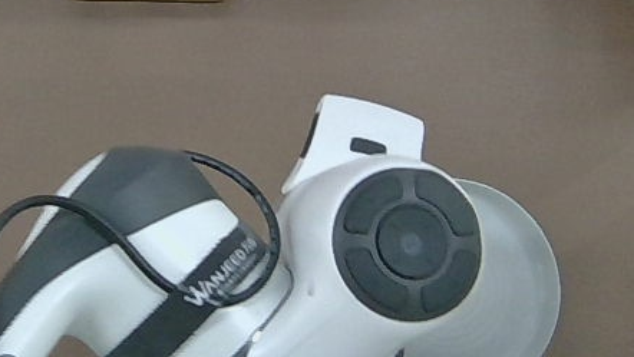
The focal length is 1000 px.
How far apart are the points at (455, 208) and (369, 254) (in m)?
0.048
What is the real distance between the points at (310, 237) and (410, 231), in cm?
4.5
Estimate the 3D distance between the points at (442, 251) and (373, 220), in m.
0.033
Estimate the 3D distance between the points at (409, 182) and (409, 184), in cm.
0.1
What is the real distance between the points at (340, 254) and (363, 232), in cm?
1.4
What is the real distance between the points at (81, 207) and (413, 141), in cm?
22.7
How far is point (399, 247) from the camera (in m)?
0.432
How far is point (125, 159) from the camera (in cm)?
48.2
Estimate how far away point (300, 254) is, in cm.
46.4
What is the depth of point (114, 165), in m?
0.480
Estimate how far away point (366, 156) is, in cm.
58.5
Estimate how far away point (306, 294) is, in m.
0.442
